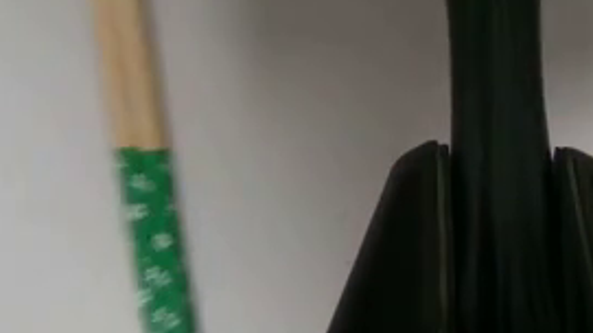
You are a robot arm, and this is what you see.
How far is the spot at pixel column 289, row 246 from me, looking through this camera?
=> 208 mm
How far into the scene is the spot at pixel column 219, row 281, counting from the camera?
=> 214 mm
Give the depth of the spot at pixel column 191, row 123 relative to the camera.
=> 206 mm
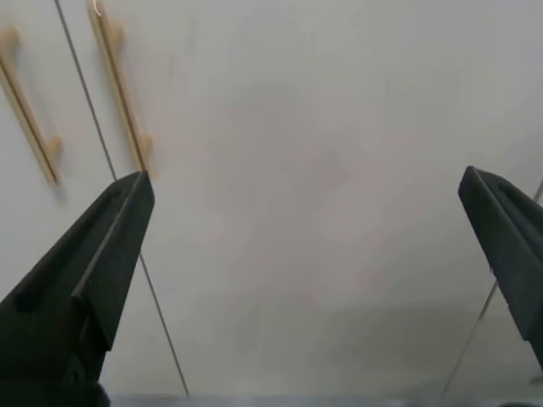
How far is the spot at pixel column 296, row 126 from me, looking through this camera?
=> 324 mm
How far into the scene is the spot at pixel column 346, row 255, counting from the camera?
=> 430 mm
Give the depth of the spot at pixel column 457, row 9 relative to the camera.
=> 264 mm
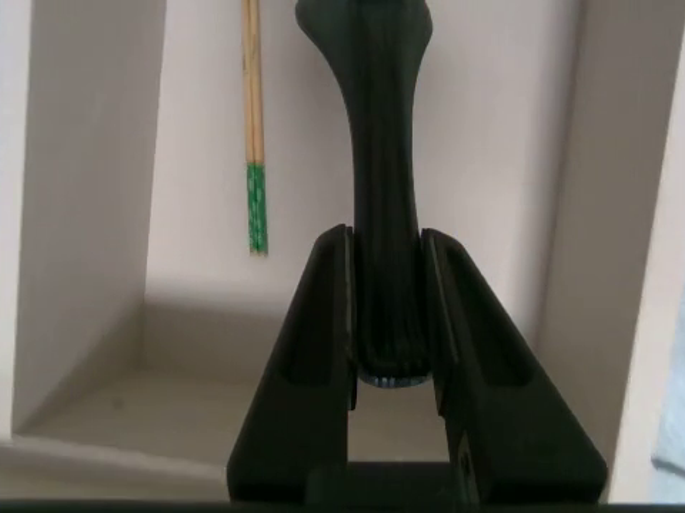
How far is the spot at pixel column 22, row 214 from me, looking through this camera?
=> 256 mm
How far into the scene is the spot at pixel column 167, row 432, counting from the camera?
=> 300 mm
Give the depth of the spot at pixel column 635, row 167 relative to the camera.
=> 245 mm
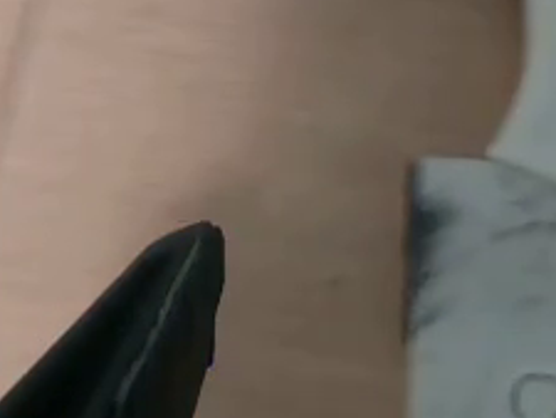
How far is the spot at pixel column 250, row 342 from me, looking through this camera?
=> 138 mm
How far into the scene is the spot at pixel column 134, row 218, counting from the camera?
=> 150 mm
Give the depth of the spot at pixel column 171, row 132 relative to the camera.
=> 154 mm
